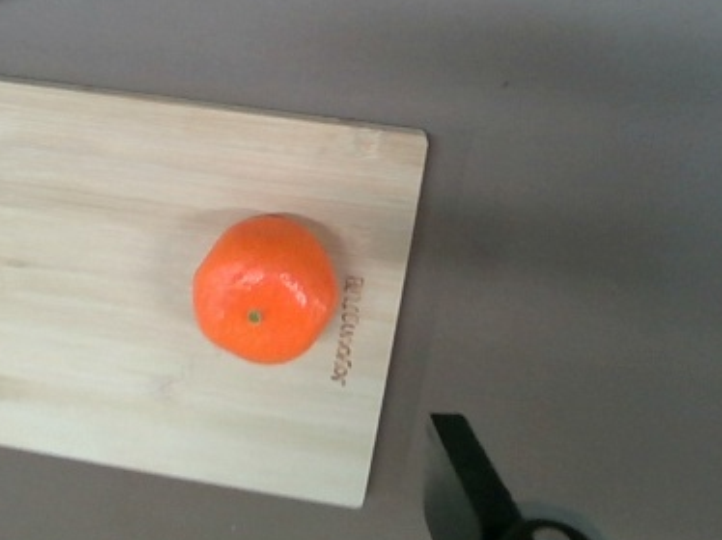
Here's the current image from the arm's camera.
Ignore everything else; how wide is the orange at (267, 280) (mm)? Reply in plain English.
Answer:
Just about 68 millimeters.
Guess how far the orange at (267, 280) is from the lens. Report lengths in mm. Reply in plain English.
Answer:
Approximately 362 millimeters.
